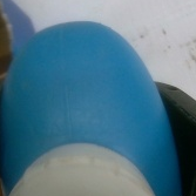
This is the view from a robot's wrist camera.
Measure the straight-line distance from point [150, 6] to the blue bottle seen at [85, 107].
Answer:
35.6 cm
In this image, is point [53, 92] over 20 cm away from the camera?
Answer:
No
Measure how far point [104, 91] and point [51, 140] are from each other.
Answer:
2.2 cm
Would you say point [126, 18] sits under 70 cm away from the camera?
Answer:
Yes
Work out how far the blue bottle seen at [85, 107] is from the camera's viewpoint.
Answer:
7.3 cm
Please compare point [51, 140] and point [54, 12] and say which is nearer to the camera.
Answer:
Point [51, 140]
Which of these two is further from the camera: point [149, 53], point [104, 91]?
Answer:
Point [149, 53]
